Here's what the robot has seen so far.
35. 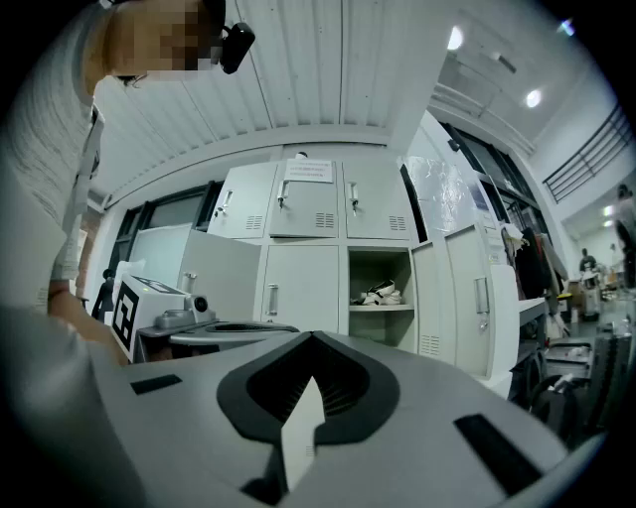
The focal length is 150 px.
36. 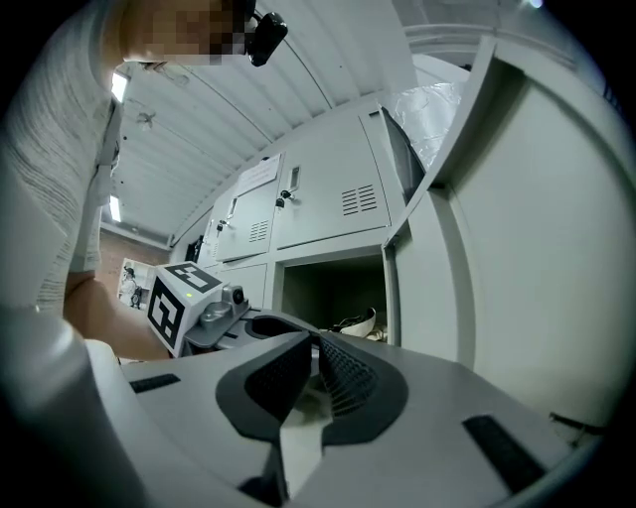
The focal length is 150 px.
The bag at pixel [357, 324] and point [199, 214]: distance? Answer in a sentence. Measured point to point, the bag at pixel [357, 324] and point [199, 214] are 280.2 centimetres apart.
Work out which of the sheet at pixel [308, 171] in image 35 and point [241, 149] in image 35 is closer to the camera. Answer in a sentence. Between the sheet at pixel [308, 171] in image 35 and point [241, 149] in image 35, the one closer to the camera is the sheet at pixel [308, 171] in image 35.
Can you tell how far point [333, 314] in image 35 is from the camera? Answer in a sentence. Relative to the camera, point [333, 314] in image 35 sits at a depth of 45.1 centimetres.
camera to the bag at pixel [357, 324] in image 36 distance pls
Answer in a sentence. Relative to the camera, the bag at pixel [357, 324] in image 36 sits at a depth of 28.1 centimetres.
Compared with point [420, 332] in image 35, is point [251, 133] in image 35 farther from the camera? Yep.
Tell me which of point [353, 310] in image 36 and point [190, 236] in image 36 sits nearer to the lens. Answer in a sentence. Between point [353, 310] in image 36 and point [190, 236] in image 36, the one that comes first in depth is point [353, 310] in image 36.
